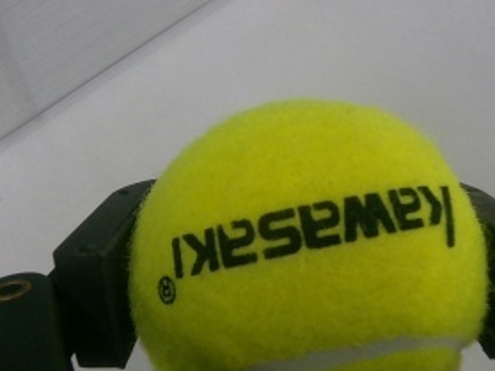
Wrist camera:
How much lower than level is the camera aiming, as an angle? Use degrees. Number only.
70
